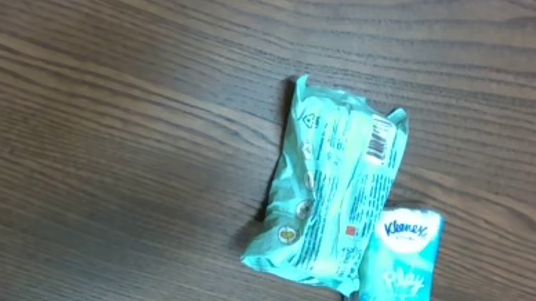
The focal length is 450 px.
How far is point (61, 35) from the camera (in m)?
0.271
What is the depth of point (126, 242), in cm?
29.4
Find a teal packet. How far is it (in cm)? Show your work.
Pixel: (343, 140)
Edge pixels: (298, 281), (357, 96)
Size in pixels = √((357 − 298)² + (281 − 96)²) = 194 px
True size ≈ 12.0 cm
Depth = focal length × true size / size in pixels = 450 × 12.0 / 194 = 27.8 cm
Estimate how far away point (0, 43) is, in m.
0.269
